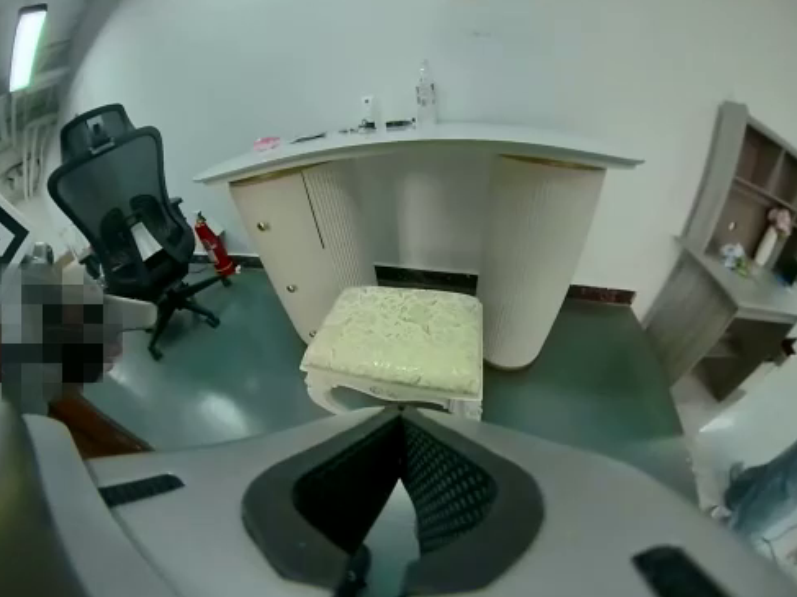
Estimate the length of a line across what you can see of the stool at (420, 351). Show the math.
Actual size: about 34.3 cm
Endpoints: (309, 348), (482, 354)
Size in pixels = sqrt((482 - 309)^2 + (354 - 348)^2) = 173 px
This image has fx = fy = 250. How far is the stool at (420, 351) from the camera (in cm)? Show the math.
Depth = focal length * actual size / size in pixels = 250 * 34.3 / 173 = 49.6 cm
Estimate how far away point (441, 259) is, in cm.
117.5
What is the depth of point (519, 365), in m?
0.846
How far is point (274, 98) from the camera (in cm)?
84.7
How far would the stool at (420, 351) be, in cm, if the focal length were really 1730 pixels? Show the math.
Depth = focal length * actual size / size in pixels = 1730 * 34.3 / 173 = 343.0 cm
